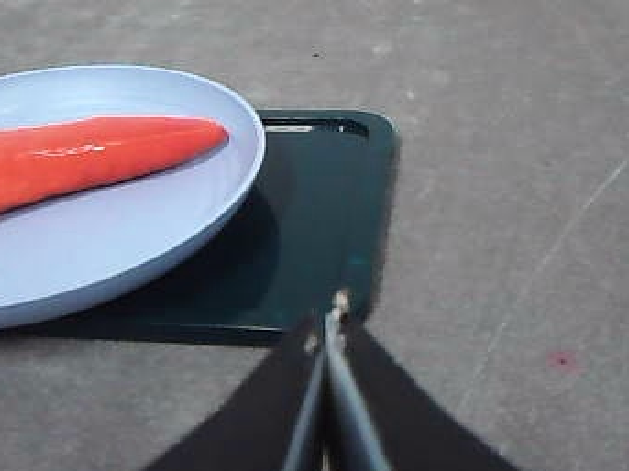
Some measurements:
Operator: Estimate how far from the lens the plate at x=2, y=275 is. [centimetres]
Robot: 33.2 cm.
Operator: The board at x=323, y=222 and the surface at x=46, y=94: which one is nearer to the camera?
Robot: The board at x=323, y=222.
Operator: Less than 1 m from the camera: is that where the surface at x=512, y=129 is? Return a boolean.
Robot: True
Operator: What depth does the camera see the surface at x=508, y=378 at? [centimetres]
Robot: 28.6 cm.
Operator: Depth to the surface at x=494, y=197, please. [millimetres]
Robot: 370 mm.
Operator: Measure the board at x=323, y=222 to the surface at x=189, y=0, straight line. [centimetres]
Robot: 30.0 cm.
